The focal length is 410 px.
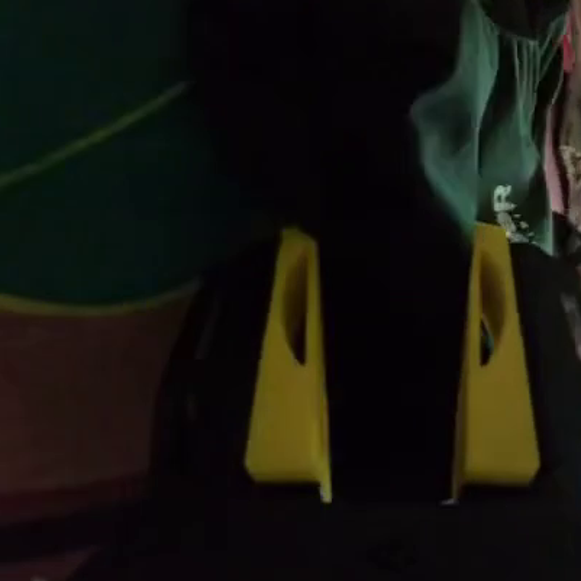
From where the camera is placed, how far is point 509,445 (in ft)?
0.204

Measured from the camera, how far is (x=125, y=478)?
137 mm

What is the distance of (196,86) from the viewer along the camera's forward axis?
132mm

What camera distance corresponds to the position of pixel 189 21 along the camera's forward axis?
12.6 cm

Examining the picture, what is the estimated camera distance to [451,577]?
0.145 ft

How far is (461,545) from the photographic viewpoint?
0.047m

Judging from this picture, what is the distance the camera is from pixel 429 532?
50 millimetres

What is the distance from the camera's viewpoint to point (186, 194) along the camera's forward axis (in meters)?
0.142

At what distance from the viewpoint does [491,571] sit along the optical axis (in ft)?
0.142
